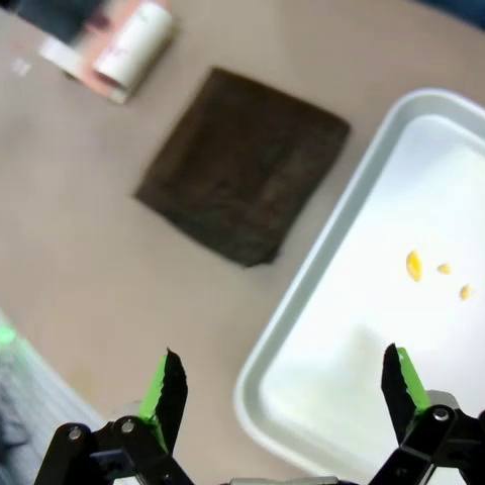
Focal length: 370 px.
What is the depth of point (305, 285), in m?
0.31
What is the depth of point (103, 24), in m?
0.34
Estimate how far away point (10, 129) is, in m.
0.45
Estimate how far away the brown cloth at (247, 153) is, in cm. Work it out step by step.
True span ≈ 16.6 cm
Opposite edges: (195, 238), (284, 94)
Span in the image = √((284 − 195)² + (238 − 94)²) = 169 px
Depth = focal length × true span / span in the image = 370 × 16.6 / 169 = 36.3 cm
